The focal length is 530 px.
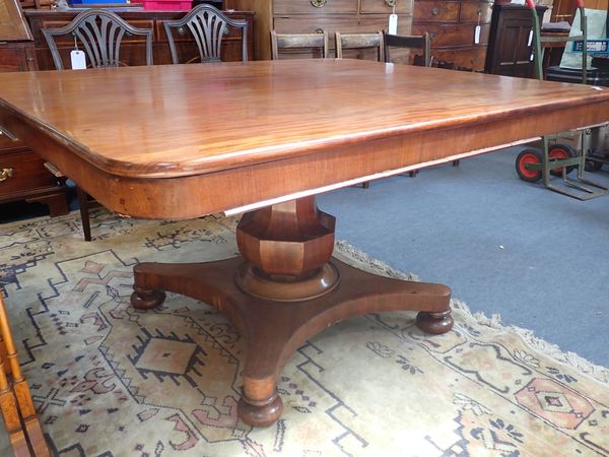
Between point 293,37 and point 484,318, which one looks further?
point 293,37

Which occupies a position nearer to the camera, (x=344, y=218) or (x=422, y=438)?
(x=422, y=438)

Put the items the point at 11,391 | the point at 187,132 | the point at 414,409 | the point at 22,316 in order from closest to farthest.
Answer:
the point at 187,132 → the point at 11,391 → the point at 414,409 → the point at 22,316

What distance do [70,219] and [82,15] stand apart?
88 cm

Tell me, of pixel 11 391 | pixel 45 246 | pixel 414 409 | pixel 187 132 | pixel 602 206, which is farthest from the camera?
pixel 602 206

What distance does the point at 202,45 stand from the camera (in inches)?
101

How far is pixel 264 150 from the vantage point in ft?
2.31

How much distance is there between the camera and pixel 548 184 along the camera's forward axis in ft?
9.43

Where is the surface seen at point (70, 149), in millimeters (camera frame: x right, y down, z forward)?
(-325, -109, 741)

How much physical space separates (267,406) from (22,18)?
1.93 m

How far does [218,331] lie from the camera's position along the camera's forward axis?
1.58 m

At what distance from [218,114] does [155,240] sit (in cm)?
136

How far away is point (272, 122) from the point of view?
0.87 m

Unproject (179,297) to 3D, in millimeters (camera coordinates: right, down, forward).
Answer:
(-416, 228, 1772)

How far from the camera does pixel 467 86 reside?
50.8 inches

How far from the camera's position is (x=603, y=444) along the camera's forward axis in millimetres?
1177

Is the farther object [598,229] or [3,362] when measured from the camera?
[598,229]

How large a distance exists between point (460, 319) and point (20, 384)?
3.96 ft

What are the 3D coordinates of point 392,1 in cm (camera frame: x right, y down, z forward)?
(53, -138, 324)

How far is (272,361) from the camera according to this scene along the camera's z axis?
1.24 m

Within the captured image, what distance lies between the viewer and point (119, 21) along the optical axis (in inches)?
88.1

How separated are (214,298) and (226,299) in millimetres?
61

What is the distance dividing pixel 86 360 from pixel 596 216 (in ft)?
7.47
